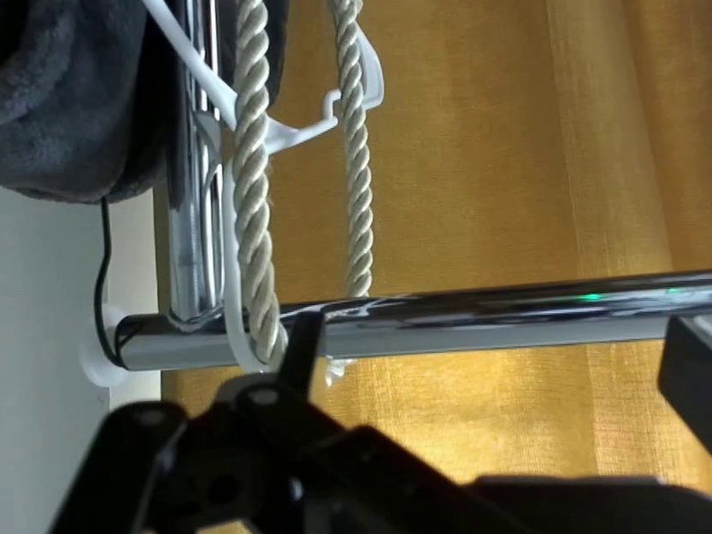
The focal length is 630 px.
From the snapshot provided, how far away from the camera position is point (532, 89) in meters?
0.80

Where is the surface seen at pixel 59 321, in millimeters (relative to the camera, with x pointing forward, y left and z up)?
(1035, 482, -89)

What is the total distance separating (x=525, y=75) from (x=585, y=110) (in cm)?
10.0

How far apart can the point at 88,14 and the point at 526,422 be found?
2.239 feet

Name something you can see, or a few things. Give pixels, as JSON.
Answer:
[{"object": "white hanger", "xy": [184, 47]}, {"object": "twisted off-white rope", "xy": [250, 167]}]

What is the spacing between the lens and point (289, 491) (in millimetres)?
107

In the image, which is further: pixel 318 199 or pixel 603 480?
pixel 318 199

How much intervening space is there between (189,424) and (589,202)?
72.2cm

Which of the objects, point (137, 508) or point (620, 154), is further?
point (620, 154)

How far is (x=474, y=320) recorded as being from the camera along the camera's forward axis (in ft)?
0.83

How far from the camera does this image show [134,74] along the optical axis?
257mm

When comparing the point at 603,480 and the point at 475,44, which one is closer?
the point at 603,480

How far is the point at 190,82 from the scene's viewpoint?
27.3 cm

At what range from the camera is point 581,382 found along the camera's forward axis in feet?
2.46

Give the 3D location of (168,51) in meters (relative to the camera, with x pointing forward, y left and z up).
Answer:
(0.272, 0.081, 0.093)

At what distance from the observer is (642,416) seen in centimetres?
71.5

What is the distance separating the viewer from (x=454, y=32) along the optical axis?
91.4 cm

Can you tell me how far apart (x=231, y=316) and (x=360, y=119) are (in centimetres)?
13.4
